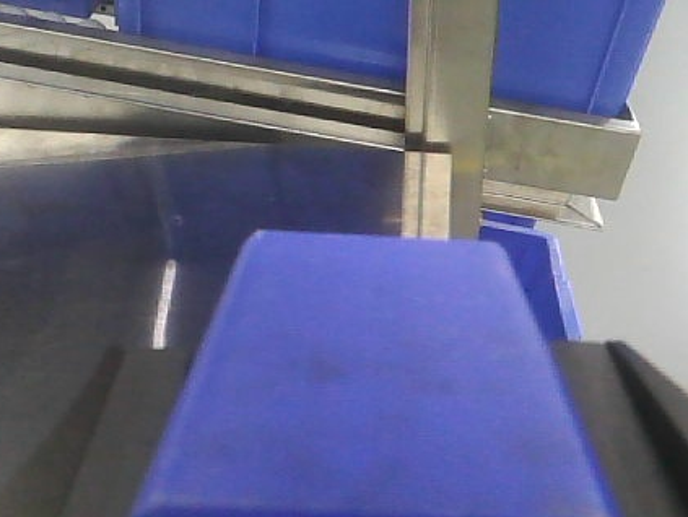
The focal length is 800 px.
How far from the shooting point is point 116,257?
50.4 centimetres

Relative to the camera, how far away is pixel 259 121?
0.64 m

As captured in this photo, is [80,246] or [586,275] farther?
[586,275]

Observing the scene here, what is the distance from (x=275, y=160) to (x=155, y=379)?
513 millimetres

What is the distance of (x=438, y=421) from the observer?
81 millimetres

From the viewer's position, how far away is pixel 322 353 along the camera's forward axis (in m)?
0.09

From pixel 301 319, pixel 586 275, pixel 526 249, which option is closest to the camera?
pixel 301 319

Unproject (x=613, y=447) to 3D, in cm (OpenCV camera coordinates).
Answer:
(3.1, 2.1, 9.4)

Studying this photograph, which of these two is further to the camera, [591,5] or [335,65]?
[335,65]

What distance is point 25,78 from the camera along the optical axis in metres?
0.64

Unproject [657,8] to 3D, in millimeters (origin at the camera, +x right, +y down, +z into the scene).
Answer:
(244, -194, 610)

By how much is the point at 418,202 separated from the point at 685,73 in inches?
87.73

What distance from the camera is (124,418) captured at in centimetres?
9.8

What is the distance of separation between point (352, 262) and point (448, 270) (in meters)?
0.01

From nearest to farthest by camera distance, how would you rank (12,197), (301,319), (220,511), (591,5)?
(220,511), (301,319), (12,197), (591,5)

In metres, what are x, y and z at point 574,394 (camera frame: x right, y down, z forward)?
(0.028, 0.017, 0.100)

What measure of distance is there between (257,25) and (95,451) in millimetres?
604

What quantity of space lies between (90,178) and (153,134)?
0.08 m

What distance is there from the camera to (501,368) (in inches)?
3.44

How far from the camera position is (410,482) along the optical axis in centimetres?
7.4

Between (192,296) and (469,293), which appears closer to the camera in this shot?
(469,293)

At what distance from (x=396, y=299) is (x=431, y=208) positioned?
452mm

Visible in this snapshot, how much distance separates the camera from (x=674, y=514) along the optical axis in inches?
3.37
